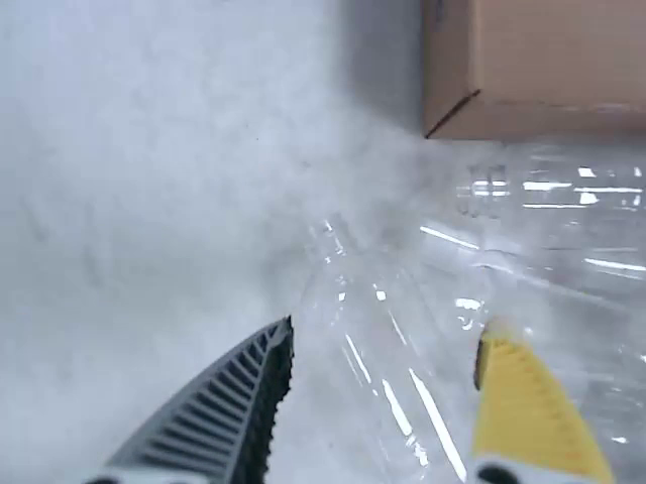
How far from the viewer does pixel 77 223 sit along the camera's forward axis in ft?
0.55

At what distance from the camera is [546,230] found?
0.18 m

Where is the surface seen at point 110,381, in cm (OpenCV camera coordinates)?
(-8.1, 5.3, 17.3)

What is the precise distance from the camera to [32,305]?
169mm

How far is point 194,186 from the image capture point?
0.564 feet

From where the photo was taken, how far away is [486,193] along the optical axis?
0.18m

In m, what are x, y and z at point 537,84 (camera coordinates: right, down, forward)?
(0.060, -0.045, 0.129)

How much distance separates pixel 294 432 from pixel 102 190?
0.389 ft

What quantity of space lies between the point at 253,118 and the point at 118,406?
0.12 metres

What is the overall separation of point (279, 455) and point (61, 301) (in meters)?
0.10

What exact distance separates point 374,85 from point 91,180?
11.2 cm

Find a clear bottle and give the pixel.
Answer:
(347, 287)

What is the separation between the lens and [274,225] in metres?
0.17

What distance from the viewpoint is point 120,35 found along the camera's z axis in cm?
16.8

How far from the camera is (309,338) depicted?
0.18 meters
